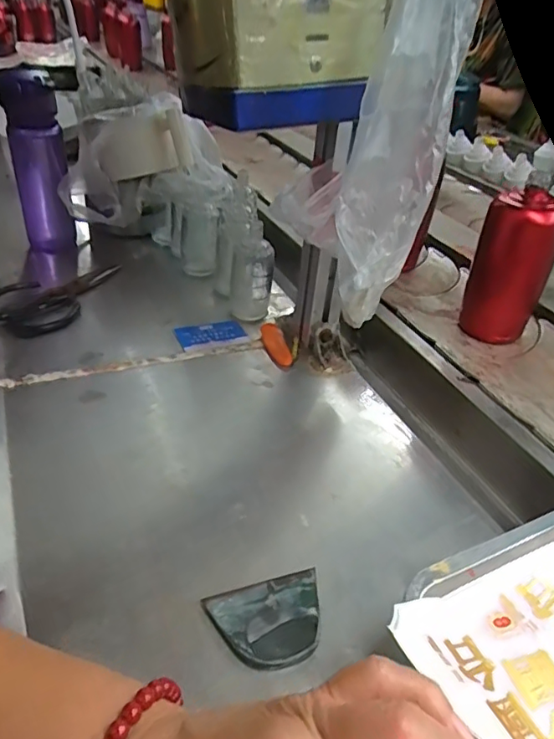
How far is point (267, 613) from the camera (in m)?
0.357
